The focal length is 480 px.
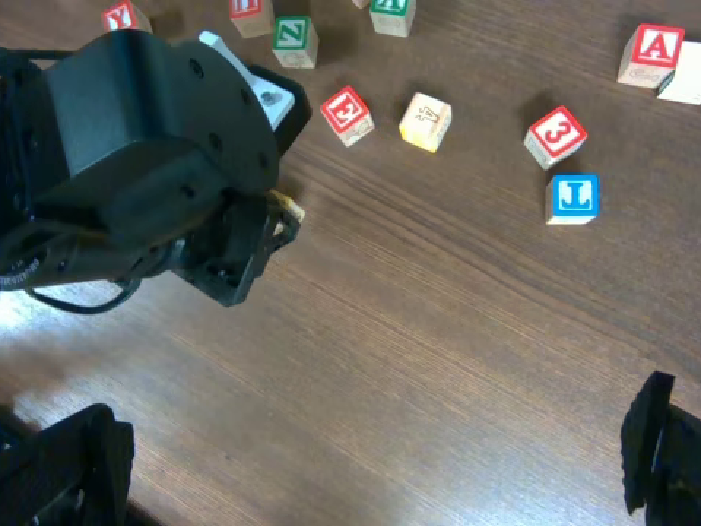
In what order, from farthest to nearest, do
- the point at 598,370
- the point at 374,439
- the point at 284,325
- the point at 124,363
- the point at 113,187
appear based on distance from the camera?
the point at 124,363 → the point at 284,325 → the point at 374,439 → the point at 598,370 → the point at 113,187

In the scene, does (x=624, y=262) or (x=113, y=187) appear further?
(x=624, y=262)

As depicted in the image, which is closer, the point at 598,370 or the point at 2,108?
the point at 2,108

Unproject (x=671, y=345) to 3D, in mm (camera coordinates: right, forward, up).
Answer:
(235, 343, -60)

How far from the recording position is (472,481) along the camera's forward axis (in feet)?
1.18

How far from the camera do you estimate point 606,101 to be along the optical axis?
0.37m

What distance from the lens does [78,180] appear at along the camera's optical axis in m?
0.14

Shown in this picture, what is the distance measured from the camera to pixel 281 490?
390mm

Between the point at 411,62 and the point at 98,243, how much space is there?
31.4 centimetres

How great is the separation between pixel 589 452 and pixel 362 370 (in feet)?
0.59

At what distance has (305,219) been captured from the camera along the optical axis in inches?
16.14

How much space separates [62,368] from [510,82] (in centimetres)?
47.5

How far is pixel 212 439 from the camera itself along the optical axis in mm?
407

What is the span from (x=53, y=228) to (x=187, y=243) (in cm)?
9.6

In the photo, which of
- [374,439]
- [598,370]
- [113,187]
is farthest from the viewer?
[374,439]

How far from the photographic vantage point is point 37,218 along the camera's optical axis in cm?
14.8

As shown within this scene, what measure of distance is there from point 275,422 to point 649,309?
306mm

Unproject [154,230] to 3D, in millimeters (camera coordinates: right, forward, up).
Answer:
(-71, 172, 12)

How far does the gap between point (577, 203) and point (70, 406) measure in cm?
46.7

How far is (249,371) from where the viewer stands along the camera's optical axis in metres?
0.41

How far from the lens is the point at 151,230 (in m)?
0.17

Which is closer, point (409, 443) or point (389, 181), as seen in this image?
point (409, 443)

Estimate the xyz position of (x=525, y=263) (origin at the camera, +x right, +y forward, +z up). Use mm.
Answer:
(137, 370, -1)
